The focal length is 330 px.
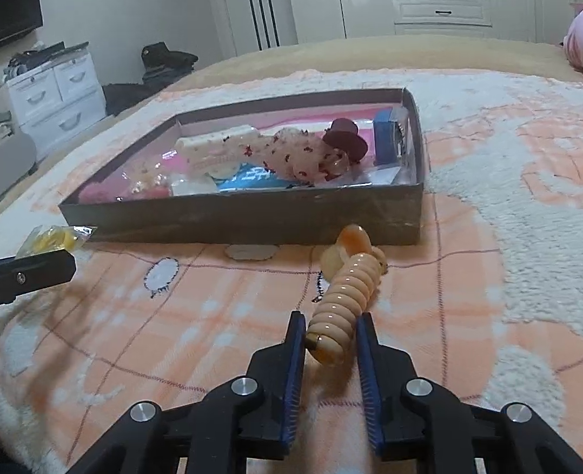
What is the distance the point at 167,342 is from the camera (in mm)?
155

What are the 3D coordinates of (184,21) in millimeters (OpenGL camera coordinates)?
(-1060, 1986, -2502)

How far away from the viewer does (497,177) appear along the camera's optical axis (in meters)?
0.214

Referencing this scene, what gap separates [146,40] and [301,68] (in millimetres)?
2175

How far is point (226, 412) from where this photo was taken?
0.220ft

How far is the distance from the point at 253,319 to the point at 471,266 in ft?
0.377

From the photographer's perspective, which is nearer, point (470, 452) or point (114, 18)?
point (470, 452)

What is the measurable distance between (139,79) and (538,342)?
8.982 feet

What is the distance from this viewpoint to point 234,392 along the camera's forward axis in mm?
74

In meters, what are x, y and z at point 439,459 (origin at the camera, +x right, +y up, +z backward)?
(0.027, -0.043, -0.049)

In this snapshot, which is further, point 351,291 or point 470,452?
point 351,291

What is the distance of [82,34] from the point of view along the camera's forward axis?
155.2cm

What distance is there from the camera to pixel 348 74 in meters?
0.562

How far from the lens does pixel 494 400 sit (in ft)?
0.315

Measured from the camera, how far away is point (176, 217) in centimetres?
21.6

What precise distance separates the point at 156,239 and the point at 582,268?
28.0cm

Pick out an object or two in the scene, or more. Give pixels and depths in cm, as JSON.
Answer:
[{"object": "peach ribbed hair clip", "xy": [348, 296], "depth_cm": 12.6}, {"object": "fluffy white-and-orange blanket", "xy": [549, 219], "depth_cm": 16.3}]

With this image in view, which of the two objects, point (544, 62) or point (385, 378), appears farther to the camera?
point (544, 62)
